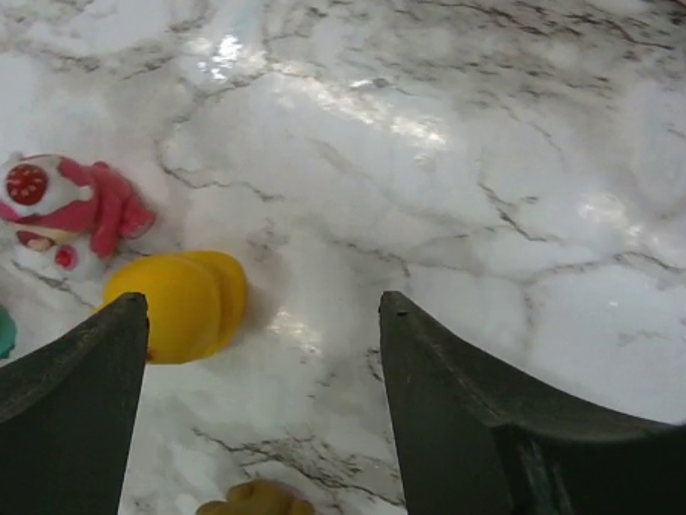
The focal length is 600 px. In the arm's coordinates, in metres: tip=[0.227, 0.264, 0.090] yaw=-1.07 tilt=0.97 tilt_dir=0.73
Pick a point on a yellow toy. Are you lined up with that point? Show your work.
Yellow toy: at (183, 302)
Spot straight below the gripper: (334, 294)
Gap right in the image ~ -0.038 m
Gap up in the image ~ 0.000 m
Image right, in the arm's axes = (cos(yaw), sin(yaw)) = (cos(-1.07), sin(-1.07)) = (0.480, -0.877)
Image up, in the arm's axes = (-sin(yaw), cos(yaw)) = (0.877, 0.480)
Move = gap right * image right + gap up * image up = -0.038 * (0.480, -0.877) + 0.000 * (0.877, 0.480) = (-0.018, 0.033) m
Goal = tip + move = (0.227, 0.264) + (-0.018, 0.033) = (0.209, 0.297) m
Distance to move = sqrt((-0.018)**2 + 0.033**2) = 0.038 m
Lined up (within 0.02 m)? 0.038 >= 0.02, so no
